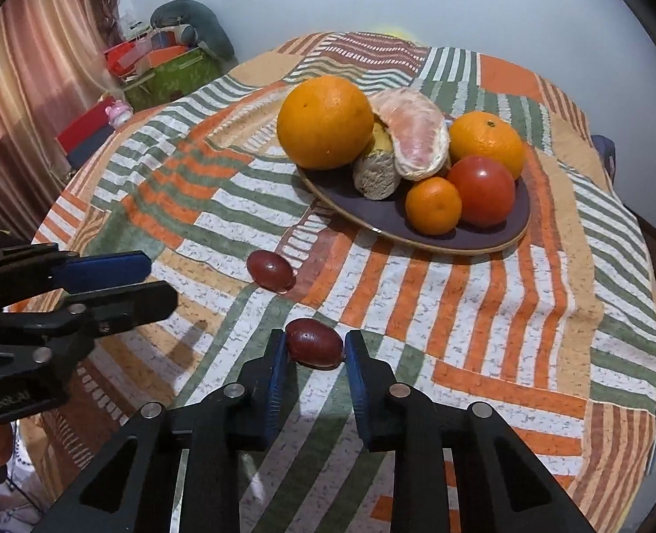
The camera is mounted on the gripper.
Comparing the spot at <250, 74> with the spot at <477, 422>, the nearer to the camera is the spot at <477, 422>.
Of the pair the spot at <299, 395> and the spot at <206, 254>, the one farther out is the spot at <206, 254>.
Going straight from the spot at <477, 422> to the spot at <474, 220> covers 12.7 cm.
